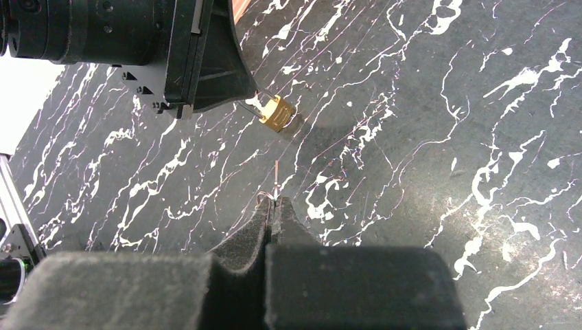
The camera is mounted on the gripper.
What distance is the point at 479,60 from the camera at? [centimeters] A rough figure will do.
~23 centimeters

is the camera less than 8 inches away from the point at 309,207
no

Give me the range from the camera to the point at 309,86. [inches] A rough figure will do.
~12 inches

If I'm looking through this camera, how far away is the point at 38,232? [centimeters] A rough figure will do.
~47 centimeters

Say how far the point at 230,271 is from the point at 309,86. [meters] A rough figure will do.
~0.28 meters

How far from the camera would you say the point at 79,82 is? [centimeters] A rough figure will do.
~51 centimeters

